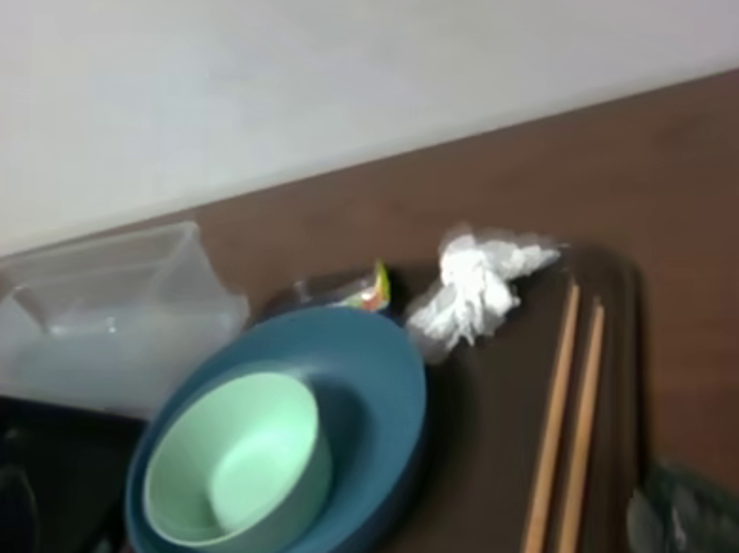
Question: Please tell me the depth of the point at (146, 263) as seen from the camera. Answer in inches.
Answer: That's 22.0 inches.

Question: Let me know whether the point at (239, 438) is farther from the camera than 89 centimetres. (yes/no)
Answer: no

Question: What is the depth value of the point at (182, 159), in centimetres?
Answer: Around 76.2 centimetres.

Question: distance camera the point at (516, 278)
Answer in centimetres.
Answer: That's 45.0 centimetres.

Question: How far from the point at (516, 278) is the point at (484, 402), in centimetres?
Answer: ~11.1 centimetres

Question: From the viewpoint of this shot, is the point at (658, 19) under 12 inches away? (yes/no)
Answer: no

